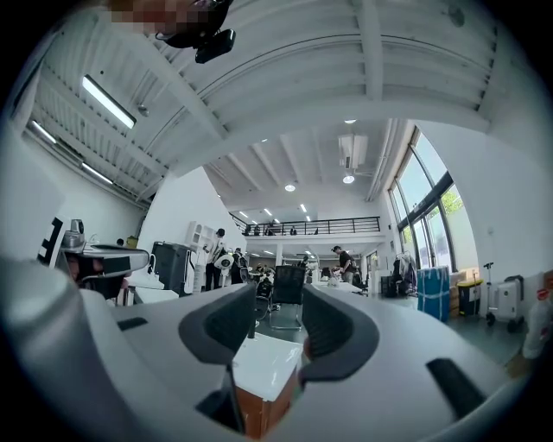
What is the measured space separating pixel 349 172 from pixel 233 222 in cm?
599.1

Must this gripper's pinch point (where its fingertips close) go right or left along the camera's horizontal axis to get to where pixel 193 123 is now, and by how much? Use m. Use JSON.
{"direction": "left", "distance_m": 1.258}

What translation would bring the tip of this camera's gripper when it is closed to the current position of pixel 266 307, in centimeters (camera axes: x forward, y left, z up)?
(200.8, 23.4, -153.1)

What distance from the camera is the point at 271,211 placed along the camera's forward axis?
798.0 cm

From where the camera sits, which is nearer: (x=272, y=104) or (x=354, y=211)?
(x=272, y=104)

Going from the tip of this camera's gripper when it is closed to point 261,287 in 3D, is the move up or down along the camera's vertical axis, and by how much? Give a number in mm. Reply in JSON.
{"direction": "down", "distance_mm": 1291}

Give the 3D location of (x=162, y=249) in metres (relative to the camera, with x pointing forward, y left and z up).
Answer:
(1.777, 2.027, -0.505)

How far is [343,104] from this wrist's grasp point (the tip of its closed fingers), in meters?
1.697

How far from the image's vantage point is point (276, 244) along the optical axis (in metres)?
7.340

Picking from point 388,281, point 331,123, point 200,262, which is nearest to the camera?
point 331,123

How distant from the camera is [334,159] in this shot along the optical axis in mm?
5397

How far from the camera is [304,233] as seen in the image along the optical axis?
7.107 meters

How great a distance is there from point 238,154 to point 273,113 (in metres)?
5.414

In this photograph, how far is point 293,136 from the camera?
4.884 metres

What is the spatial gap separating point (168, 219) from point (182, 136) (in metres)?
1.852

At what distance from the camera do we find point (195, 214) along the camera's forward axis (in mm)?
3460

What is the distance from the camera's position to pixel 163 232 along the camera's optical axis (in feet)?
7.545

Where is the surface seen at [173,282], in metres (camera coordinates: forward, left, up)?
(1.661, 1.730, -1.010)

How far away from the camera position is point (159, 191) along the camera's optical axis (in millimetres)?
2021

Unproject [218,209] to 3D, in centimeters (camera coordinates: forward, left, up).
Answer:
(445.1, 222.1, 40.8)

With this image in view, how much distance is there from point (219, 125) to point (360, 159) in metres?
5.319

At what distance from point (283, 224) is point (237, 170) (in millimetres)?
4100

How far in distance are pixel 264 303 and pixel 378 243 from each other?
6226mm

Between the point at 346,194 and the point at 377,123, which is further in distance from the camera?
the point at 346,194

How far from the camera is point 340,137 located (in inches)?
155.53

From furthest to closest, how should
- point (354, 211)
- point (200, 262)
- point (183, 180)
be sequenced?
point (354, 211), point (200, 262), point (183, 180)

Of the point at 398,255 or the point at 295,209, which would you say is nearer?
the point at 398,255
